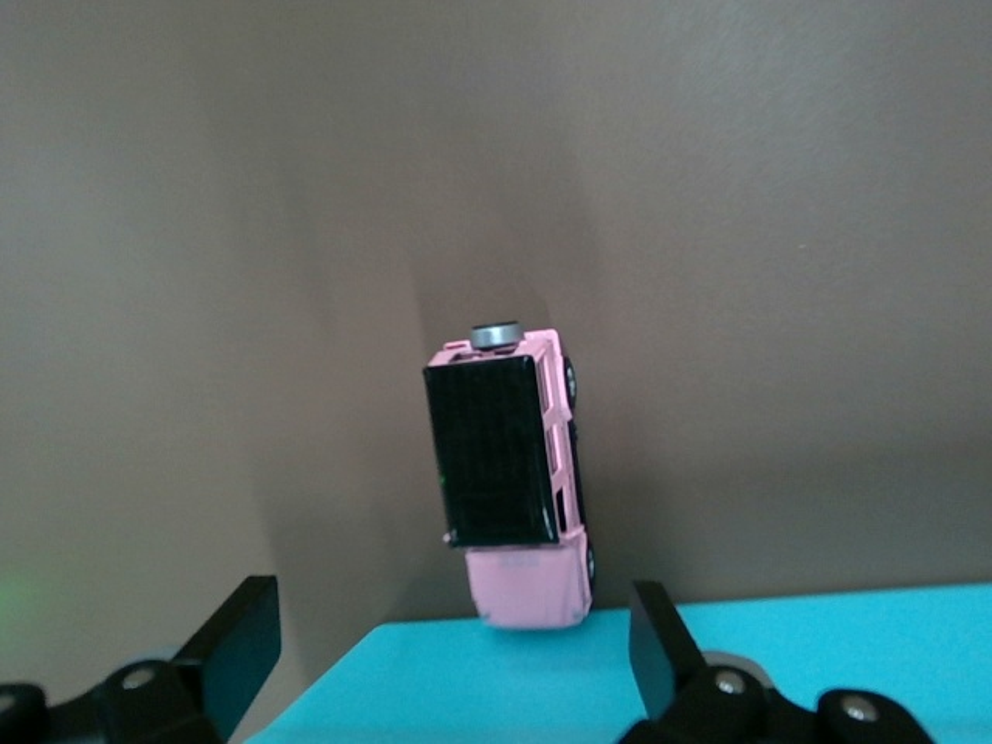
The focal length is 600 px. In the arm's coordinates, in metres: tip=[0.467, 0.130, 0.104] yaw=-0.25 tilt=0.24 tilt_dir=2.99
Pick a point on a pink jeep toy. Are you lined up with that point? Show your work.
Pink jeep toy: pixel (509, 482)
Going straight down, the gripper lands at: (506, 516)
Gap right in the picture ≈ 0.002 m
Gap up in the picture ≈ 0.013 m
Picture right, in the arm's axes = (cos(yaw), sin(yaw)) = (cos(-0.25), sin(-0.25)) = (0.969, -0.247)
Picture up, in the arm's axes = (-sin(yaw), cos(yaw)) = (0.247, 0.969)
Move = gap right · picture right + gap up · picture up = 0.002 · (0.969, -0.247) + 0.013 · (0.247, 0.969) = (0.005, 0.012) m
Goal = tip + move = (0.467, 0.130) + (0.005, 0.012) = (0.472, 0.142) m
Distance to move = √(0.005² + 0.012²) = 0.013 m
Lined up (within 0.02 m)? 0.013 < 0.02, so yes
